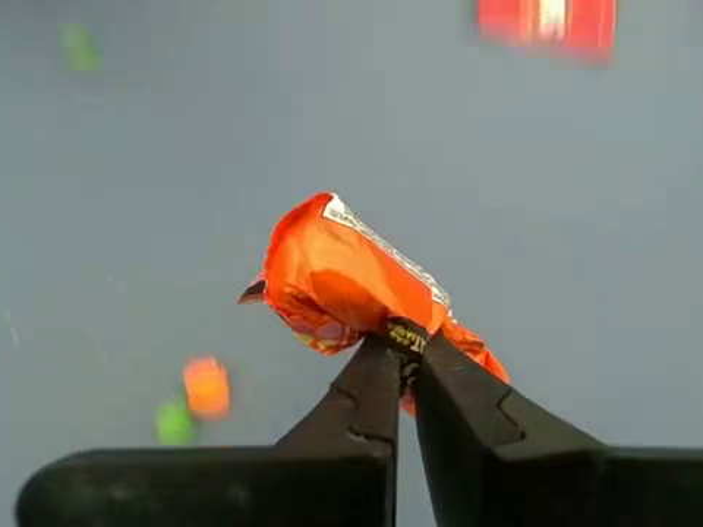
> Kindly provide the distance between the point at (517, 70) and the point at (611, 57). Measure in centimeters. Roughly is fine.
Roughly 5 centimeters.
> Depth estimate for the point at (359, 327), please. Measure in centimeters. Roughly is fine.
Around 10 centimeters.
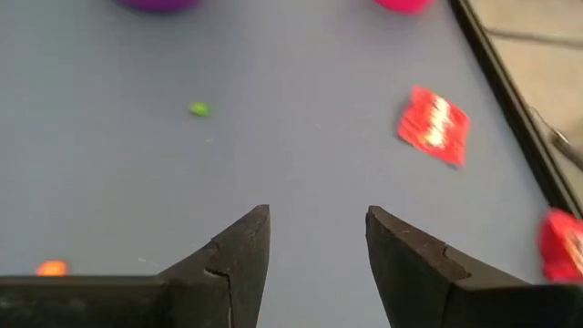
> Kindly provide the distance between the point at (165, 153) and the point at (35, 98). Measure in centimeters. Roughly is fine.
Roughly 12 centimeters.
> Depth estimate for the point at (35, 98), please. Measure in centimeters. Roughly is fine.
Around 25 centimeters.
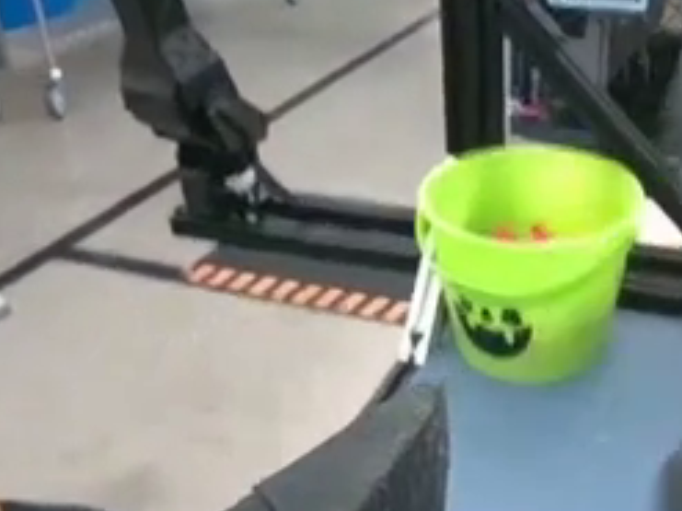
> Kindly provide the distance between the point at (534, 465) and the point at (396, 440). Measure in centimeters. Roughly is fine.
Roughly 46 centimeters.
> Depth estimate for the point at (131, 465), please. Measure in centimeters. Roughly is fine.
Around 187 centimeters.
